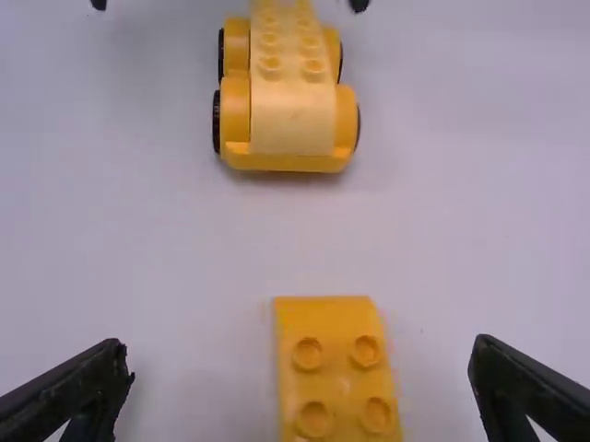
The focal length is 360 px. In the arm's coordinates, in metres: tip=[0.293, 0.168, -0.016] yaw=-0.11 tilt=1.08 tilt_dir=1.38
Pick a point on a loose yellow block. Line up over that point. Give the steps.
Loose yellow block: pixel (336, 369)
Going straight down, the gripper lands at: (297, 360)
Error right in the picture ≈ 0.011 m
Error up in the picture ≈ -0.002 m
Picture right, in the arm's axes = (cos(yaw), sin(yaw)) = (cos(-0.11), sin(-0.11)) = (0.994, -0.110)
Picture up, in the arm's axes = (-sin(yaw), cos(yaw)) = (0.110, 0.994)
Move = error right · picture right + error up · picture up = 0.011 · (0.994, -0.110) + (-0.002) · (0.110, 0.994) = (0.011, -0.003) m
New position = tip + move = (0.293, 0.168) + (0.011, -0.003) = (0.304, 0.165) m
Length of the move = √(0.011² + (-0.003)²) = 0.011 m
Lined up to begin with (within 0.02 m)? 0.011 < 0.02, so yes
